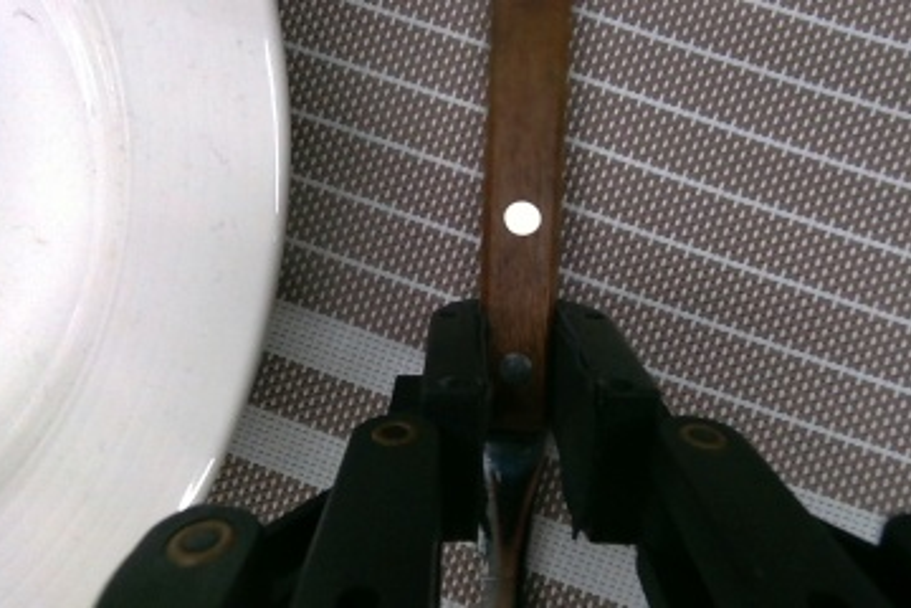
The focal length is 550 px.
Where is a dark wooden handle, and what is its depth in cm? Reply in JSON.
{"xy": [532, 297], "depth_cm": 8.9}
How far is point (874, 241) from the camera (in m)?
0.112
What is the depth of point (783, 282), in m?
0.113
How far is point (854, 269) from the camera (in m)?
0.112
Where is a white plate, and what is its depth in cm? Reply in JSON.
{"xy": [105, 421], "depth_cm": 9.2}
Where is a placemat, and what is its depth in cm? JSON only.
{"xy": [783, 206], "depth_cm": 11.4}
